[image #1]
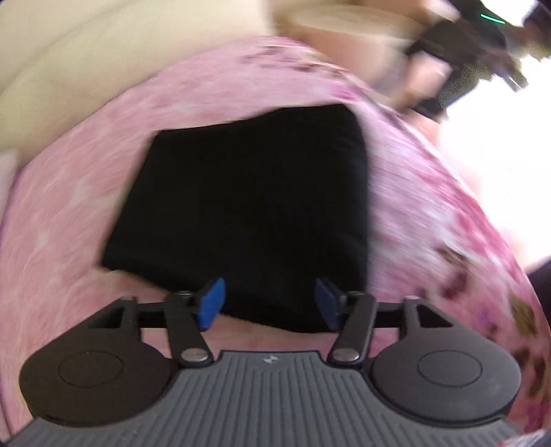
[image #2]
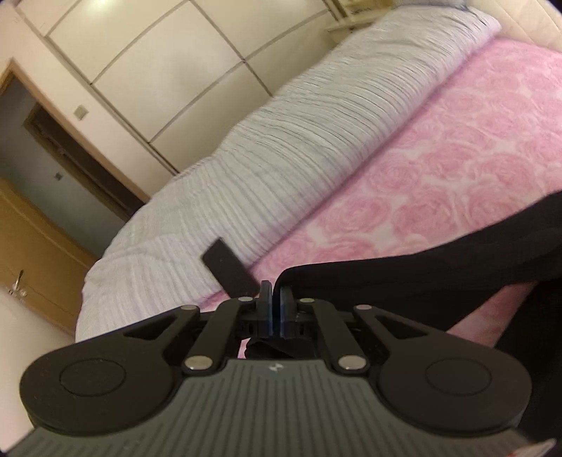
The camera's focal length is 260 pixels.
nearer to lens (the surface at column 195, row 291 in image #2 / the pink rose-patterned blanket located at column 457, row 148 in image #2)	the pink rose-patterned blanket located at column 457, row 148 in image #2
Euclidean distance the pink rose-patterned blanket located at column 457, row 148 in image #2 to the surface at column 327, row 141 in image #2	12.1 in
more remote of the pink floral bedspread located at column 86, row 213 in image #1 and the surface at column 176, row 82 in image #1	the surface at column 176, row 82 in image #1
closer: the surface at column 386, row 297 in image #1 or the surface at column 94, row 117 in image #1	the surface at column 386, row 297 in image #1
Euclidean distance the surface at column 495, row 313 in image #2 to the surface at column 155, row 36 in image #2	73.4 in
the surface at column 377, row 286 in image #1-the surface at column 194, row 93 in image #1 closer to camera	the surface at column 377, row 286 in image #1
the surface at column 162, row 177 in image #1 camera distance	12.7 in
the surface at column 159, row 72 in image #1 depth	23.2 in
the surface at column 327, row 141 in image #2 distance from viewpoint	23.0 in
